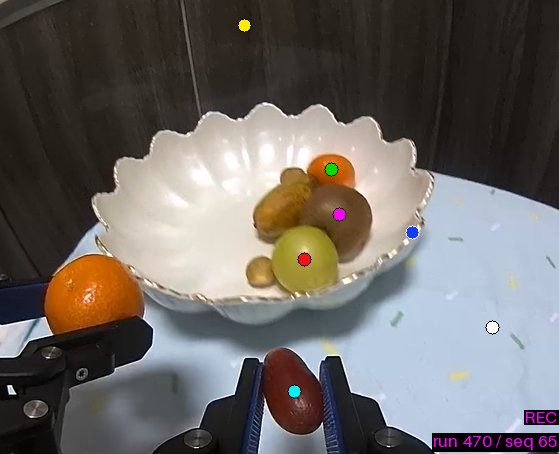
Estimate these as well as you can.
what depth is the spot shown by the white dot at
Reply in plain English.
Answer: The range from the camera to the spot shown by the white dot is 23.6 cm.
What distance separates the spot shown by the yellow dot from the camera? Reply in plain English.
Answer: Seen from the camera, the spot shown by the yellow dot lies at a depth of 47.9 cm.
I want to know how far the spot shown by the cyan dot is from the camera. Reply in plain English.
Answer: The estimated depth of the spot shown by the cyan dot from the camera is 10.3 cm.
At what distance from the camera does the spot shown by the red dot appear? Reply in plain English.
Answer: The depth at the spot shown by the red dot is 24.4 cm.
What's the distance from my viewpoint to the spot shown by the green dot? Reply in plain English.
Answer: The z-distance from the camera to the spot shown by the green dot is 33.7 cm.
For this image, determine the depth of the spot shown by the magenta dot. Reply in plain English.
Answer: From where the picture was taken, the spot shown by the magenta dot is about 27.4 cm away.
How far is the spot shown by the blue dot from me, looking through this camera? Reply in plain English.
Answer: The depth of the spot shown by the blue dot is 22.4 cm.
